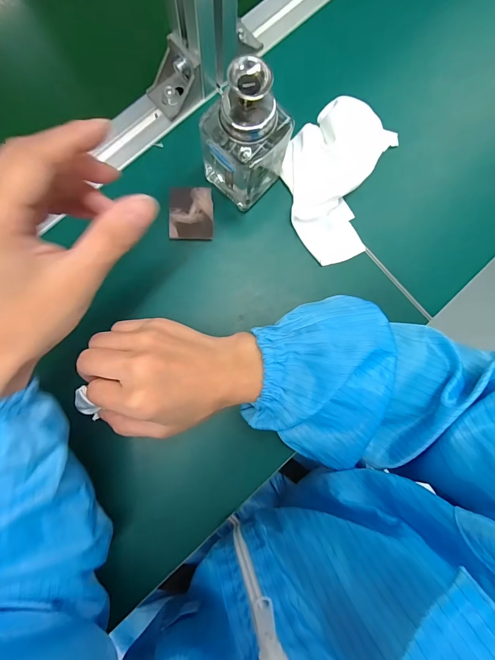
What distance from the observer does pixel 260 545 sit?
0.228 meters

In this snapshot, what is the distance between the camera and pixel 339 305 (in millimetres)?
273

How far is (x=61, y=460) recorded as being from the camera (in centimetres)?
21.0

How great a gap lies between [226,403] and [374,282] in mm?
182

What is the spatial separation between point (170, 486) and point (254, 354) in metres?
0.161

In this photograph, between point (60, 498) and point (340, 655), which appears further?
point (60, 498)

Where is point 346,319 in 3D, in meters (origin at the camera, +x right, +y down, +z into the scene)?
(0.077, -0.008, 0.262)

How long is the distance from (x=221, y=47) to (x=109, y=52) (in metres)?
0.522

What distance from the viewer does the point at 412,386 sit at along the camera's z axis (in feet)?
0.856

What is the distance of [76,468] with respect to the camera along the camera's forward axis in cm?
23.4

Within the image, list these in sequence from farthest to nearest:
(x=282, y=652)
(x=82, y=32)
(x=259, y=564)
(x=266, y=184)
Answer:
(x=82, y=32)
(x=266, y=184)
(x=259, y=564)
(x=282, y=652)

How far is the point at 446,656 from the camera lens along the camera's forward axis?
13.0 centimetres

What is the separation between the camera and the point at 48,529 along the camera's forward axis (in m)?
0.210

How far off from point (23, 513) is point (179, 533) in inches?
6.16

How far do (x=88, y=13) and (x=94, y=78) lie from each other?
0.094 metres

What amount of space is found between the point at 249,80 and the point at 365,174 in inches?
5.24

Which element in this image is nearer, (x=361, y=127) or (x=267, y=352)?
(x=267, y=352)

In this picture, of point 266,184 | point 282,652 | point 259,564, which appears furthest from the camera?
point 266,184

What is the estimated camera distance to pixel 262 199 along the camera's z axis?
1.028ft

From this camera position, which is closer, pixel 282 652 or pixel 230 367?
pixel 282 652

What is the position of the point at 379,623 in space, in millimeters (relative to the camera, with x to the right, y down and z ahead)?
(67, 149, 170)

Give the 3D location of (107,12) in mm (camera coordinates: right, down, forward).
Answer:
(-249, -564, 597)

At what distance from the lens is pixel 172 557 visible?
0.304 meters
